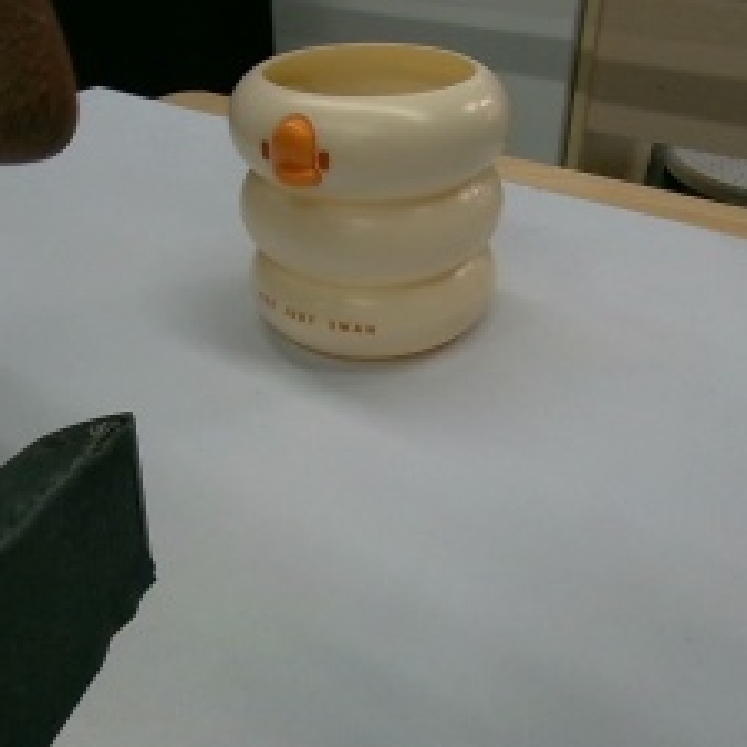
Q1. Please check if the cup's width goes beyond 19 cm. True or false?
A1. false

